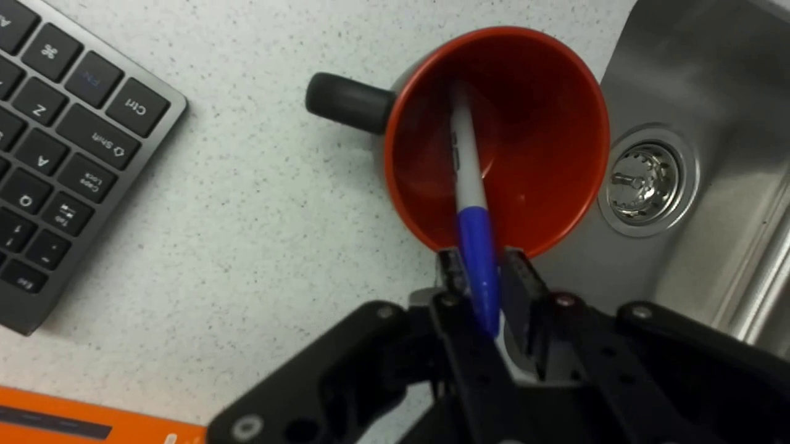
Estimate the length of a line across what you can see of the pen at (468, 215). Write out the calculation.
Actual size ≈ 1.2 cm
Endpoints: (457, 217), (488, 212)
Size in the image = √((488 - 457)² + (217 - 212)²) = 31 px
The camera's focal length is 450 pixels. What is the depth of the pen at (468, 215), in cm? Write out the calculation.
Distance = focal length × actual size / size in the image = 450 × 1.2 / 31 = 17.4 cm
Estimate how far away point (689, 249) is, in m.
0.493
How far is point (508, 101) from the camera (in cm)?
22.2
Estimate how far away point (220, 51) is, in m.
0.219
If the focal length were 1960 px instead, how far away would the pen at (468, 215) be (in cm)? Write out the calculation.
Distance = focal length × actual size / size in the image = 1960 × 1.2 / 31 = 75.9 cm
